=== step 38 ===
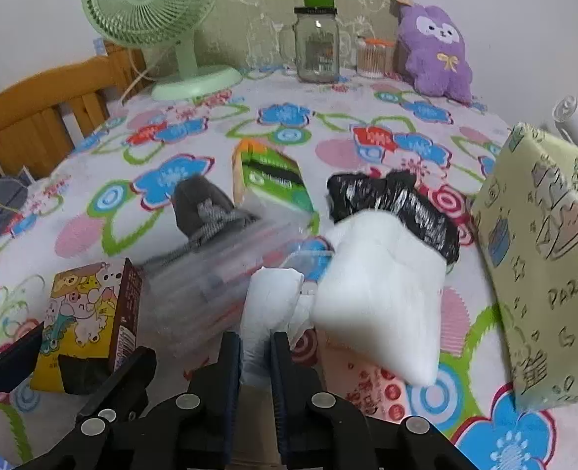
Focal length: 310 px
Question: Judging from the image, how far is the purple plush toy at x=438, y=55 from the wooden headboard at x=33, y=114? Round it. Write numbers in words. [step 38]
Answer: ninety-eight centimetres

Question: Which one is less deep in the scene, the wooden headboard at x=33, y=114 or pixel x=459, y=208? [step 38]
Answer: pixel x=459, y=208

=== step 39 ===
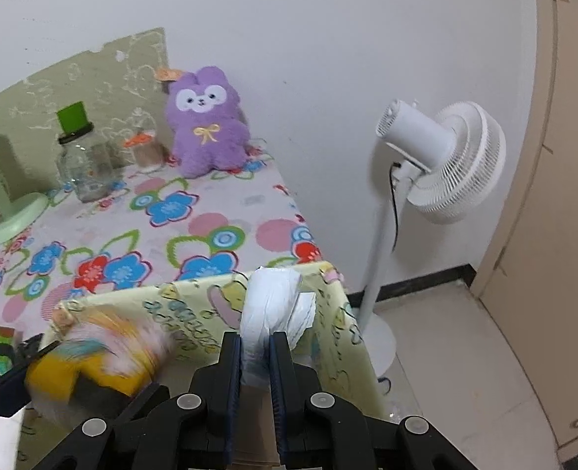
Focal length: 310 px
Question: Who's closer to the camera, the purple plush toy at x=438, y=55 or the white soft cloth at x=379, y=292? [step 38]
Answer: the white soft cloth

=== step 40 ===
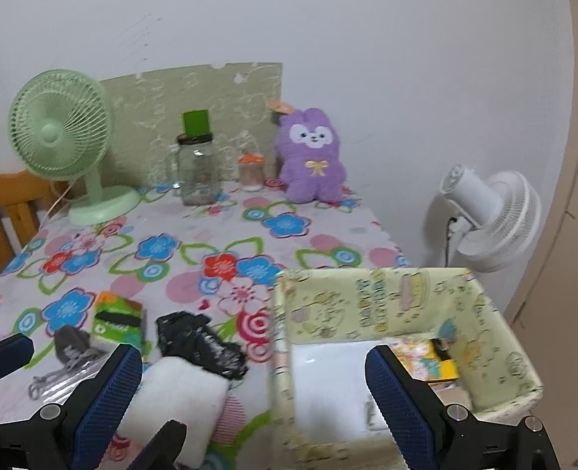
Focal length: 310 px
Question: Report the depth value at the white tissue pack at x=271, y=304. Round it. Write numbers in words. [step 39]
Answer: thirteen centimetres

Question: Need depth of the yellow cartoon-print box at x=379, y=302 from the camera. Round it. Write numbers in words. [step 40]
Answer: twenty-seven centimetres

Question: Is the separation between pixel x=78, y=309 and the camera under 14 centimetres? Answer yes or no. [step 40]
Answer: no

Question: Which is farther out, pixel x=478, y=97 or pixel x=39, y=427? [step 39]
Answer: pixel x=478, y=97

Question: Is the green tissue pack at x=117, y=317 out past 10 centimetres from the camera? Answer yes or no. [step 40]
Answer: yes

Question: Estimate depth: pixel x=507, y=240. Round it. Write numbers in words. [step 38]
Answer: sixteen centimetres

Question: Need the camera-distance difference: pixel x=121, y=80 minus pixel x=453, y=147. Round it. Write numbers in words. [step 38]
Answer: twenty-three centimetres

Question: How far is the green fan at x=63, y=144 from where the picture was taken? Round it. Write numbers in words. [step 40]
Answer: forty centimetres

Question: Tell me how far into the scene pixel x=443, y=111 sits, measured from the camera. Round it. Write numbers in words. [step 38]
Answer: forty-one centimetres

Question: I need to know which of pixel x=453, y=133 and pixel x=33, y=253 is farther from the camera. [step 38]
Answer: pixel x=453, y=133

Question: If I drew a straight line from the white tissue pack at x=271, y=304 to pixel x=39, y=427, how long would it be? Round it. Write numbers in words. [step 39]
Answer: sixteen centimetres

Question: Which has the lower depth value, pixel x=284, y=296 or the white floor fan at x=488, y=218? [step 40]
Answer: pixel x=284, y=296

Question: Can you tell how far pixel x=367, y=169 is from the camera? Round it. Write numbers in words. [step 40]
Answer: seventy-six centimetres

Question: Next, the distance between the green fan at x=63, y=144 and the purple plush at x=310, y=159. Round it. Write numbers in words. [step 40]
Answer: forty-seven centimetres

